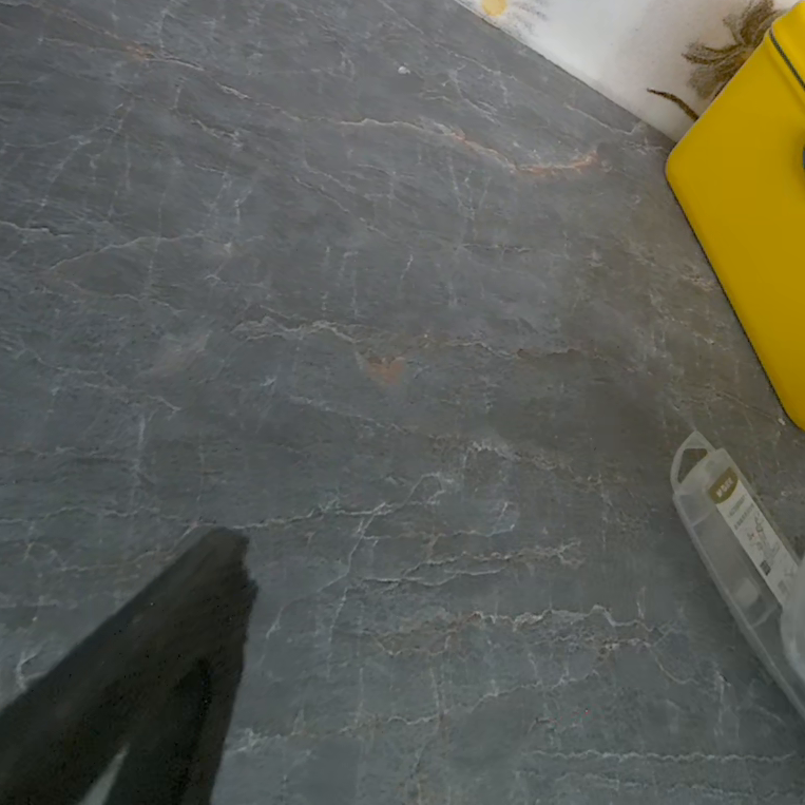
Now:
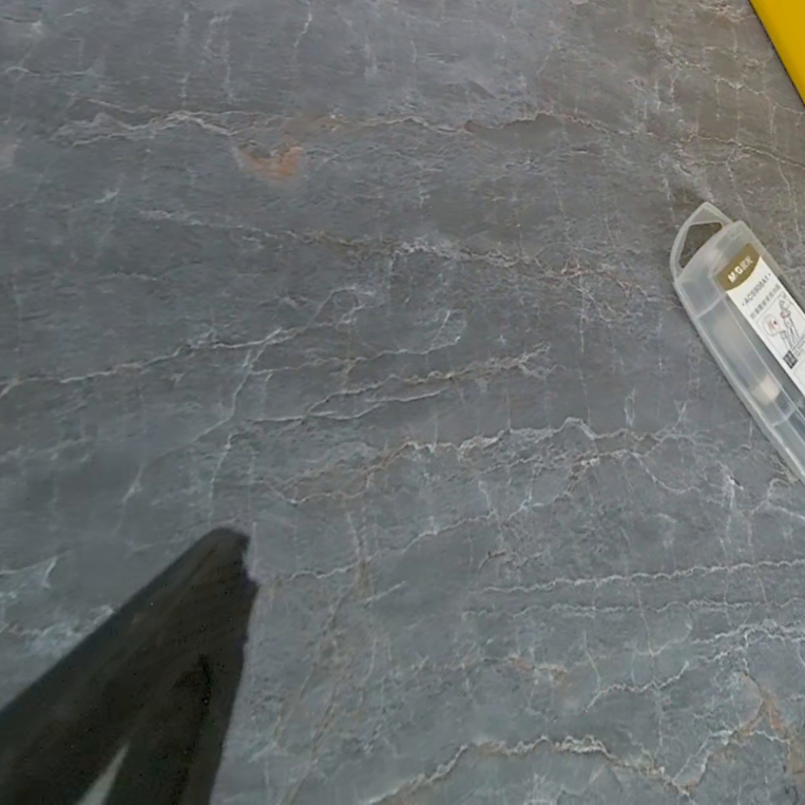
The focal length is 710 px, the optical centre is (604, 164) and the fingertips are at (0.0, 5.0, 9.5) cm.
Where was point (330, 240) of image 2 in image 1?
[422, 433]
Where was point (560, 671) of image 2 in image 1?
out of view
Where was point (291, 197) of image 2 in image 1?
[395, 396]
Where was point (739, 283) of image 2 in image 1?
[724, 499]
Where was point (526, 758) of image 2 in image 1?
out of view
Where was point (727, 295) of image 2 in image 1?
[716, 508]
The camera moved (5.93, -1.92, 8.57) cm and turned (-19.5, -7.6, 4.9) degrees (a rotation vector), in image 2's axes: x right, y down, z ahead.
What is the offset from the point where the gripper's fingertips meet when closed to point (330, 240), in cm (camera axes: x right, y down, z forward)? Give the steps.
Match in image 1: (422, 433)
Lens distortion: small
Without the rotation = (422, 433) rotated by (19.5, 7.6, -4.9) degrees = (541, 186)
Disparity in x = 541 - 330 = 211 px
Pixels from centre = 541 - 604 = -63 px
Depth = (focal length * move right - pixels from centre * move ahead) / disparity = (710 * 5.93 - (-63) * 8.57) / 211 = (4210.3 - (-539.91)) / 211 = 4750.21 / 211 = 22.5 cm
Right of the camera = (x - centre x) * depth / focal length = (330 - 604) * 22.5 / 710 = -8.7 cm
Down from the camera = (y - centre y) * depth / focal length = (240 - 164) * 22.5 / 710 = 2.4 cm
From the fingertips = (right, down, depth) - fingertips = (-8.7, 2.4, 22.5) - (0.0, 5.0, 9.5) = (-8.7, -2.6, 13.0) cm
Between the fingers? no
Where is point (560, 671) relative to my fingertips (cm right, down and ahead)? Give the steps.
Match in image 1: out of view, so can't triangulate
Estimated depth: about 20.8 cm
Right of the camera: about -1.3 cm
Down from the camera: about 14.0 cm
From the fingertips = (right, down, depth) - fingertips = (-1.3, 14.0, 20.8) - (0.0, 5.0, 9.5) = (-1.3, 9.0, 11.3) cm
Between the fingers? no
